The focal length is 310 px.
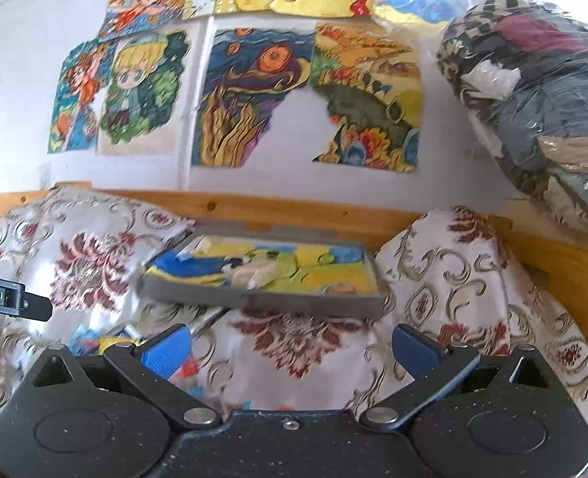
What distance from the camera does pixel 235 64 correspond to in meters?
0.67

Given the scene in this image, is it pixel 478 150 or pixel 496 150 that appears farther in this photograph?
pixel 478 150

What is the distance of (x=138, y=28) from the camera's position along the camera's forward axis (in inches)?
26.04

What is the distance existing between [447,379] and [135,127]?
2.822 feet

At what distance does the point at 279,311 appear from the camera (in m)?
0.41

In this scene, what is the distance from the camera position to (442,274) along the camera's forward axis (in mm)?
380

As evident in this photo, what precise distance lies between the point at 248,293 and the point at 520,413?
37.6 cm

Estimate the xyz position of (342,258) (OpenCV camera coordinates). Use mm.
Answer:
(97, 38, 611)

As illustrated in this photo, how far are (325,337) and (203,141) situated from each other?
556mm

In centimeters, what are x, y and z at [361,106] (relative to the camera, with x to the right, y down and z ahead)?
(15.6, -30.7, 66.2)

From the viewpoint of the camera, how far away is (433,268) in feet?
1.32

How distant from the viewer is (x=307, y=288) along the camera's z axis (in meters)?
0.49

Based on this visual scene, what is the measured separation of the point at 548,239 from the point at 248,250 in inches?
23.31

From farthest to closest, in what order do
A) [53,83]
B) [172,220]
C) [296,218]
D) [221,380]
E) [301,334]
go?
[53,83] > [296,218] > [172,220] > [301,334] > [221,380]

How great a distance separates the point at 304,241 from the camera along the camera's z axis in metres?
0.65

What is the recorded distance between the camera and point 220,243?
2.120 ft

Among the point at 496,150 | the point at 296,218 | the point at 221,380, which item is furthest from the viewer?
the point at 296,218

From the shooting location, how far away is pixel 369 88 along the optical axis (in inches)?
25.66

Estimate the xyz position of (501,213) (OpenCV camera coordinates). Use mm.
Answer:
(521, -69, 650)

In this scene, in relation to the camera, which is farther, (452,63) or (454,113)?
(454,113)

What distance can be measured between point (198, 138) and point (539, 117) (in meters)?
0.71

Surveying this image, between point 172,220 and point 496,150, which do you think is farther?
point 172,220

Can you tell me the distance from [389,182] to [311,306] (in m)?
0.41
